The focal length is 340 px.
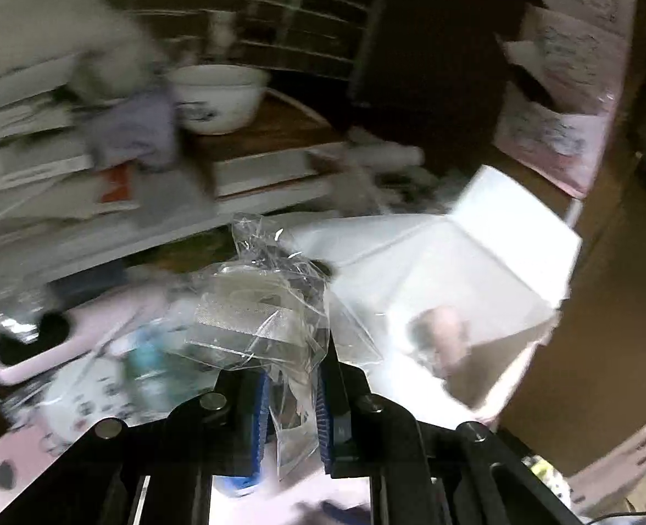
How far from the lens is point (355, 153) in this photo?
0.521 metres

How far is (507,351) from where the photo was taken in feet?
1.004

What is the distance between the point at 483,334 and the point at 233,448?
32.7cm

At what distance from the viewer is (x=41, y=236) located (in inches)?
8.70

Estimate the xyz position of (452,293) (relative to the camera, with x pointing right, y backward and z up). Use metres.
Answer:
(0.137, -0.339, -0.033)

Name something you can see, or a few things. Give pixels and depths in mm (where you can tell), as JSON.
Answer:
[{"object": "bowl", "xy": [220, 97], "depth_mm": 293}, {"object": "crumpled clear plastic packet", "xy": [263, 311]}]

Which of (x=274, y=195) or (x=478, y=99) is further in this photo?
(x=478, y=99)

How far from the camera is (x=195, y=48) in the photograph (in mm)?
482

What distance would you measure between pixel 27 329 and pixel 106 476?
0.815ft

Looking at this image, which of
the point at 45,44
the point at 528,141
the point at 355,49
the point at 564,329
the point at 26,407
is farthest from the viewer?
the point at 355,49

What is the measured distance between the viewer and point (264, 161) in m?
0.334

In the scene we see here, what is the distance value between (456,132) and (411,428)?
630 millimetres

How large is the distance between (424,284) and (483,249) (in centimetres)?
8.2

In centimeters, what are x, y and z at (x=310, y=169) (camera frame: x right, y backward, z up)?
(-1.3, -38.1, 10.7)

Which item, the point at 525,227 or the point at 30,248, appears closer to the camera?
the point at 30,248

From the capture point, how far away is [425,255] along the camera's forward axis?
13.42 inches

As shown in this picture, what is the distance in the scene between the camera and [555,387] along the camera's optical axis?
1.767ft

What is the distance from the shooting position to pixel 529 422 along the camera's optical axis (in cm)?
59.9
